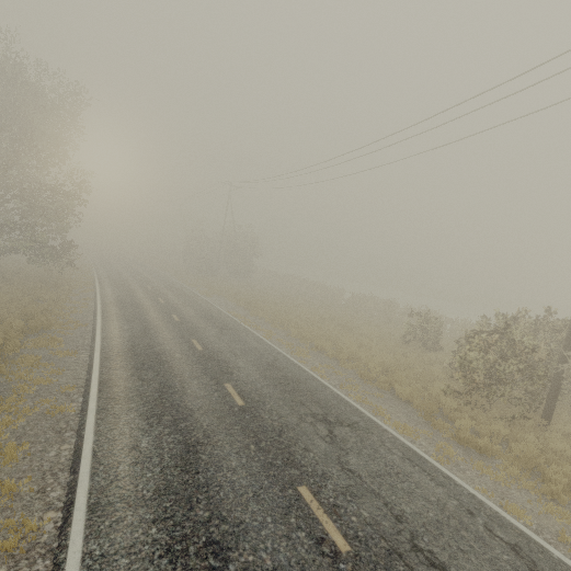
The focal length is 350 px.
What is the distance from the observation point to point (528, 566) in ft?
17.0

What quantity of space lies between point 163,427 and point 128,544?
3.19 meters

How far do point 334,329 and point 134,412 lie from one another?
14708mm

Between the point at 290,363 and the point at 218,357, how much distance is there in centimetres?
289

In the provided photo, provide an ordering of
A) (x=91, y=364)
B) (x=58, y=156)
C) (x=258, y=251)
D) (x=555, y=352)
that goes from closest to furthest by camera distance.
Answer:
(x=91, y=364)
(x=555, y=352)
(x=58, y=156)
(x=258, y=251)

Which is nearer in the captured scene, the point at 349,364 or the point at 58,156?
the point at 349,364

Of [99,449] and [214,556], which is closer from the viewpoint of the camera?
[214,556]

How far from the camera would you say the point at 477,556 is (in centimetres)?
523

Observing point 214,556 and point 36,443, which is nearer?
point 214,556

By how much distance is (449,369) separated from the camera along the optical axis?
15.6m

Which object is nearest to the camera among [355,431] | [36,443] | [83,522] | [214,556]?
[214,556]

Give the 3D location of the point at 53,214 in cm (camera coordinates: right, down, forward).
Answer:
(-1423, -424, 2211)

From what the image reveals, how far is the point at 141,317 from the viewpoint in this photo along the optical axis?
18.2 m

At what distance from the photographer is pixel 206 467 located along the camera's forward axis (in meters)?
6.62

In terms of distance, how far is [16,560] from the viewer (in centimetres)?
457

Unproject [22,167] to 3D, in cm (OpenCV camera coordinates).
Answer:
(-1508, -667, 2093)

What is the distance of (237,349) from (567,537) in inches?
450

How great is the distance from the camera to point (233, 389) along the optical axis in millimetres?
10416

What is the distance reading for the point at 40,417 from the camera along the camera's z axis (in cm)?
818

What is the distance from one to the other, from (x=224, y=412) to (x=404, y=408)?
6124 mm

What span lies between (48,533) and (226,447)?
3249mm
